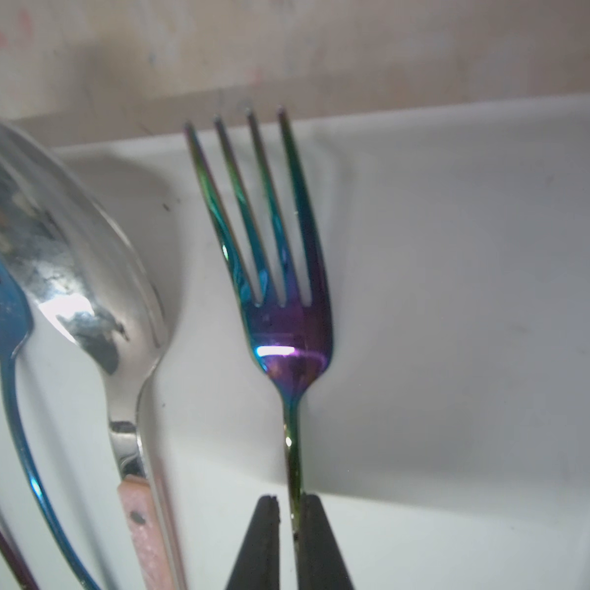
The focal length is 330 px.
### Figure out the distance from the fingertips to the pink handle seen at <144, 531>.
2.6 in, roughly.

### What is the distance between the camera and the rainbow-tinted fork seen at <287, 326>?
Depth: 3.1 in.

### how much sideways and how much vertical for the gripper to target the rainbow-tinted fork seen at <287, 326>
You'd go 0.3 in left and 1.9 in up.

